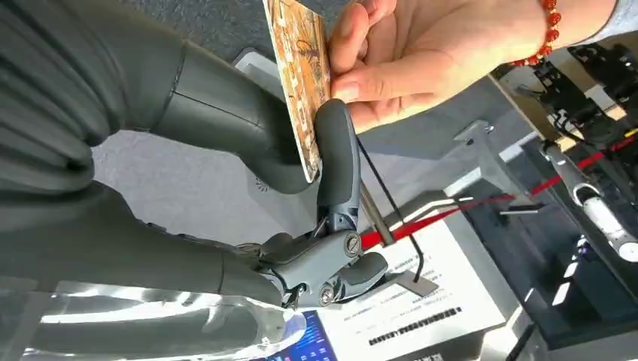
In the real scene, the surface at (591, 139) and the surface at (546, 68) are separated by 0.5 m, point to point.
In the real scene, the surface at (611, 160) and the surface at (476, 313) are separated by 4.1 m, point to point.
In the real scene, the surface at (464, 322) and the surface at (591, 138) are separated by 4.4 m, point to point.
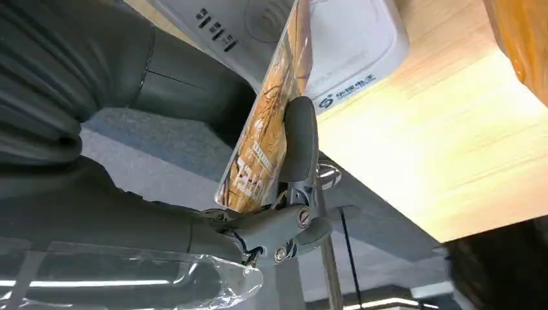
In the real scene, the surface at (323, 34) and the surface at (513, 83) are separated by 0.2 m, point to point.
